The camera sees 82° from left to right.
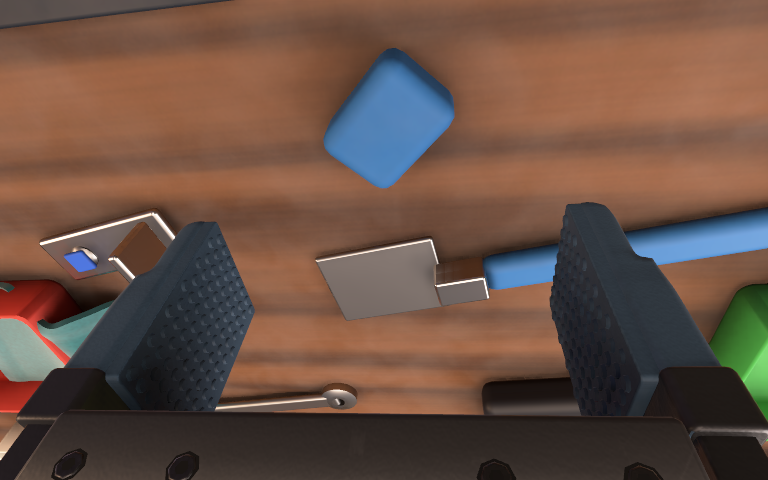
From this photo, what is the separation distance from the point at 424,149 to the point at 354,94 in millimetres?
36

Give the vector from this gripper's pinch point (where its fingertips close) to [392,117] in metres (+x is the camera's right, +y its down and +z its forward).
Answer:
(0.002, -0.055, 0.043)

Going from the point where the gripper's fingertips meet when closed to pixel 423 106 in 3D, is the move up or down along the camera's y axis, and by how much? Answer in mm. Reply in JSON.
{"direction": "up", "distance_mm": 59}

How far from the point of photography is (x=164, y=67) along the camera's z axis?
0.196m

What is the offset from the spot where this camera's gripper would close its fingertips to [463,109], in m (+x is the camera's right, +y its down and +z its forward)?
(0.034, -0.065, 0.066)

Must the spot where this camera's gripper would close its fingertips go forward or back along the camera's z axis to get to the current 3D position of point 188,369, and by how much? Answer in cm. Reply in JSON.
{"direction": "back", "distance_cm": 2.3}

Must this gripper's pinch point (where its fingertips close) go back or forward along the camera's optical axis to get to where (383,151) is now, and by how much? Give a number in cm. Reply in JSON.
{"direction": "forward", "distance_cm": 5.3}

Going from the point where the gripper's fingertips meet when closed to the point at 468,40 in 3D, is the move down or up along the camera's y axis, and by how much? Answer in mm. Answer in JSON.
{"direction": "up", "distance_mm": 88}

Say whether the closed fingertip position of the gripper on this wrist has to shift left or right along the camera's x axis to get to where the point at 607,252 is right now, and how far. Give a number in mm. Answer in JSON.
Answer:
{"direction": "right", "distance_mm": 47}

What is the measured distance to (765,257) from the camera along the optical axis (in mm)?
233

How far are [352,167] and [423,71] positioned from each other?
49 mm

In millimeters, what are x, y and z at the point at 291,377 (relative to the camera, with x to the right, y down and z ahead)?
(-71, 106, 341)

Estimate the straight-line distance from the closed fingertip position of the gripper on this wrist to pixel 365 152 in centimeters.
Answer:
7.0

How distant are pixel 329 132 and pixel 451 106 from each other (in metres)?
0.051

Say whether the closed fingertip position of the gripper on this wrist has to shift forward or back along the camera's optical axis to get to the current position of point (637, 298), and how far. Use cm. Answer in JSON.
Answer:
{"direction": "back", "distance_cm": 4.7}

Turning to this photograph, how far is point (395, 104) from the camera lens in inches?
6.74

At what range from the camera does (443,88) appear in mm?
181

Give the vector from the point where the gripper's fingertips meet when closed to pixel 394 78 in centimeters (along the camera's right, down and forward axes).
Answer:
(0.2, -6.7, 3.4)

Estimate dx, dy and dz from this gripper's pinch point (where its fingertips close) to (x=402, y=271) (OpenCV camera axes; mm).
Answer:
(9, 11, 124)

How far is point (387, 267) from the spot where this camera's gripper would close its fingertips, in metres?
0.124
